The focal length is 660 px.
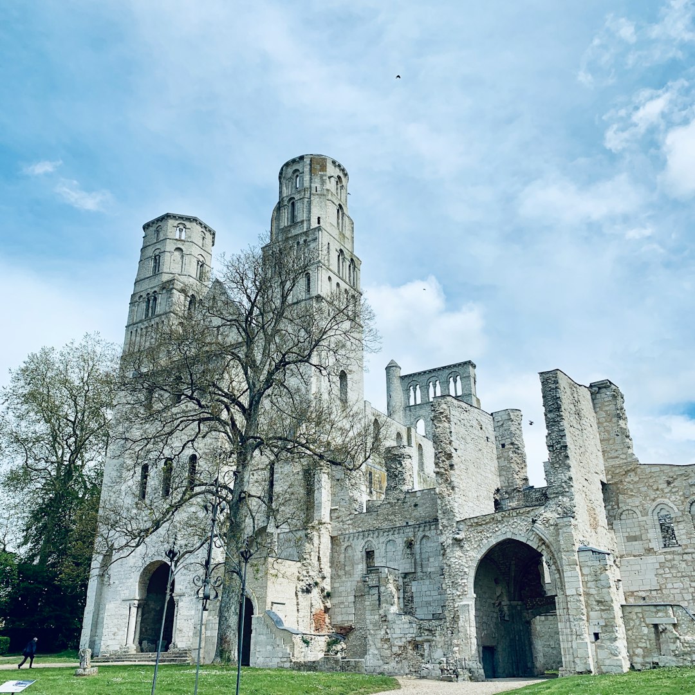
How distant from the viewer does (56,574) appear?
108ft

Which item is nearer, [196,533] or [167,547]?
[196,533]

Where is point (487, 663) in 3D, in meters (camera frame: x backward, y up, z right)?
(-21.80, -10.47, 4.63)

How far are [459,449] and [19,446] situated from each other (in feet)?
79.2

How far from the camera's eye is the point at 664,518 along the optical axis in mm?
22844

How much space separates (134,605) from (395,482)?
14832 mm

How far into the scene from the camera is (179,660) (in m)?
25.6

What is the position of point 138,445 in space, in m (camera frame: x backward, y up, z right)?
(-34.56, -5.15, -10.96)

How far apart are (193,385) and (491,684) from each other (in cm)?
1224

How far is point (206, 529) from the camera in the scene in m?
23.7

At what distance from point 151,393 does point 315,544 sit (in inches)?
375

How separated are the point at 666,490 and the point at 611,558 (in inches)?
207

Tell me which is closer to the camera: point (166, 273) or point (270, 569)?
point (270, 569)

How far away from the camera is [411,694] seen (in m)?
14.5

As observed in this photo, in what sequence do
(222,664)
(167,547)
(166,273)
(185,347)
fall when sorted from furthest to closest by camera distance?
1. (166,273)
2. (167,547)
3. (185,347)
4. (222,664)

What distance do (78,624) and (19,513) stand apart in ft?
21.2

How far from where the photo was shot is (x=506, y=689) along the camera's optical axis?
15.3 metres

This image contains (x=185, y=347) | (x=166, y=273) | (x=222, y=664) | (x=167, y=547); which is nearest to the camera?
(x=222, y=664)

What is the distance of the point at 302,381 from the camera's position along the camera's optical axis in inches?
1252

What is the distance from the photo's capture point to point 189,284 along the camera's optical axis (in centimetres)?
4319

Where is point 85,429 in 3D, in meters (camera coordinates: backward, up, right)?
(-36.38, -4.53, -14.45)

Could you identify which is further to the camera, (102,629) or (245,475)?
(102,629)

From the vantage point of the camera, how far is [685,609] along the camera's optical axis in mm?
18016
